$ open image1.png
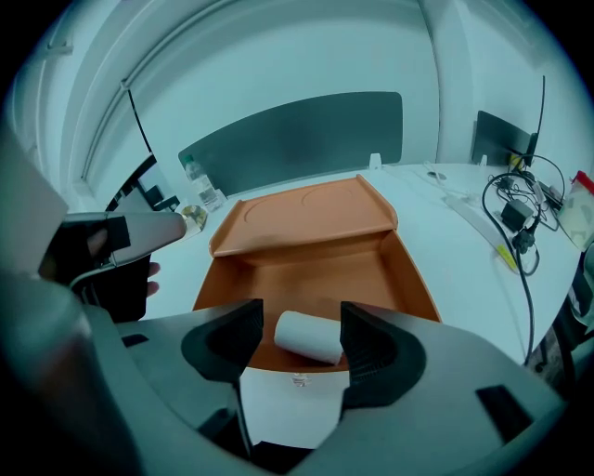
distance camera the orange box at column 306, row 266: 20.8 centimeters
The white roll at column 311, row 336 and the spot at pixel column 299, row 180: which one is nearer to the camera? the white roll at column 311, row 336
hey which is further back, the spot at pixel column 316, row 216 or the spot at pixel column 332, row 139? the spot at pixel column 332, row 139
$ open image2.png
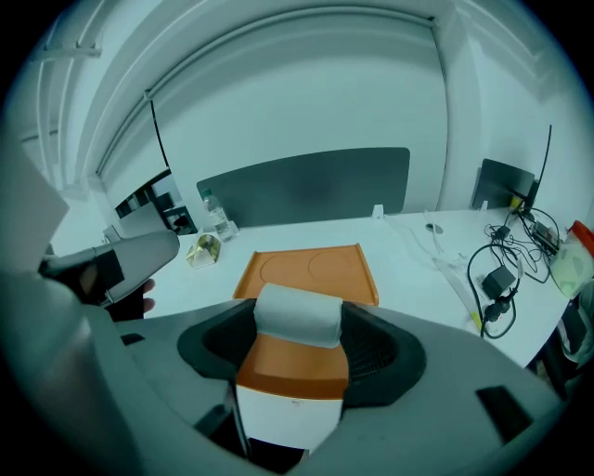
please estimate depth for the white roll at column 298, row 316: 8.4 centimeters
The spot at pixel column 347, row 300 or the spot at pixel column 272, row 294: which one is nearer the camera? the spot at pixel column 272, row 294
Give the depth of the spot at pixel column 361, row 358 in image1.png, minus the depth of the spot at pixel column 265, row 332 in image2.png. -2.7 centimeters
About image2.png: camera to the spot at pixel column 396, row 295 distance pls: 25.4 centimeters
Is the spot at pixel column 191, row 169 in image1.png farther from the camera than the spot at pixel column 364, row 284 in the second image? yes
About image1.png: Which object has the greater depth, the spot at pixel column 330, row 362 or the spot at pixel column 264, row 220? the spot at pixel column 264, row 220
